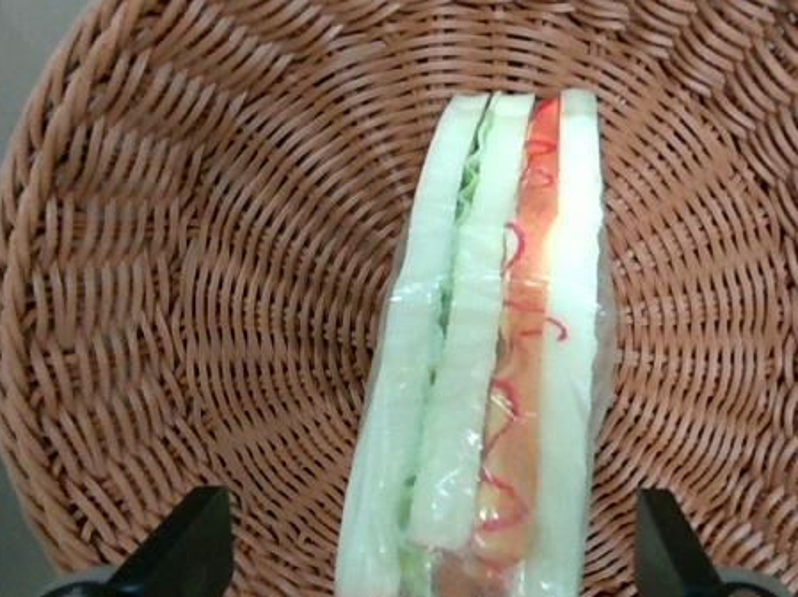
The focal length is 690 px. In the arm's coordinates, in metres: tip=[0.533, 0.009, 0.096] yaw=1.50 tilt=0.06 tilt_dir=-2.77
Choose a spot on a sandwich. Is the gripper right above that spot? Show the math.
Sandwich: pixel (486, 375)
Where the gripper would land: (438, 498)
Gap right in the picture ≈ 0.011 m
Gap up in the picture ≈ 0.032 m
Picture right, in the arm's axes = (cos(yaw), sin(yaw)) = (cos(1.50), sin(1.50)) = (0.071, 0.997)
Picture up, in the arm's axes = (-sin(yaw), cos(yaw)) = (-0.997, 0.071)
Move = gap right × picture right + gap up × picture up = 0.011 × (0.071, 0.997) + 0.032 × (-0.997, 0.071) = (-0.031, 0.013) m
New position = tip + move = (0.533, 0.009) + (-0.031, 0.013) = (0.502, 0.022) m
Distance to move = √((-0.031)² + 0.013²) = 0.034 m
Lined up (within 0.02 m)? 0.034 ≥ 0.02, so no
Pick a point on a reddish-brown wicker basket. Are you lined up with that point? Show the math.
Reddish-brown wicker basket: pixel (148, 270)
Where the gripper would land: (438, 498)
Gap right in the picture ≈ -0.108 m
Gap up in the picture ≈ 0.047 m
Picture right, in the arm's axes = (cos(yaw), sin(yaw)) = (cos(1.50), sin(1.50)) = (0.071, 0.997)
Picture up, in the arm's axes = (-sin(yaw), cos(yaw)) = (-0.997, 0.071)
Move = gap right × picture right + gap up × picture up = -0.108 × (0.071, 0.997) + 0.047 × (-0.997, 0.071) = (-0.055, -0.104) m
New position = tip + move = (0.533, 0.009) + (-0.055, -0.104) = (0.478, -0.095) m
Distance to move = √((-0.055)² + (-0.104)²) = 0.118 m
Lined up (within 0.02 m)? 0.118 ≥ 0.02, so no
